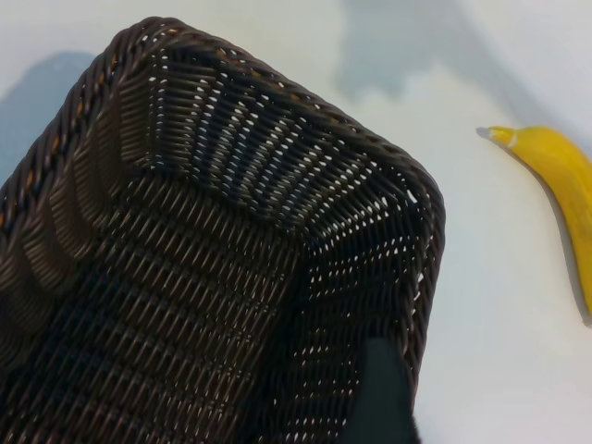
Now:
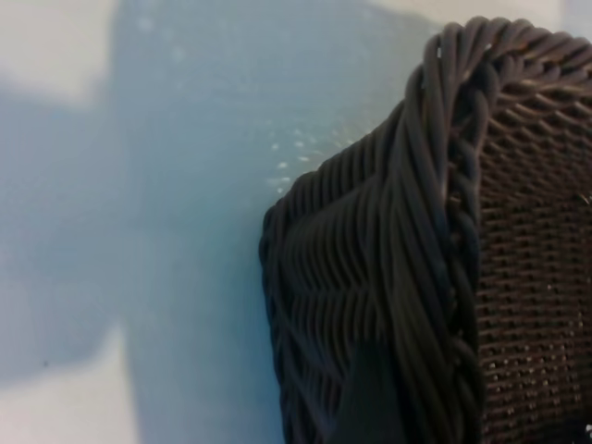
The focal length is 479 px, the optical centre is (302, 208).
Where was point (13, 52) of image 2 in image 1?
out of view
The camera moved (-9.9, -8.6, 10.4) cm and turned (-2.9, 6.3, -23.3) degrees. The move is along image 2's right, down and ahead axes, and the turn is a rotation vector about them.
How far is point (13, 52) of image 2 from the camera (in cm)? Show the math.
Same point in image 1: out of view, so can't triangulate
Estimated depth ≈ 16.8 cm
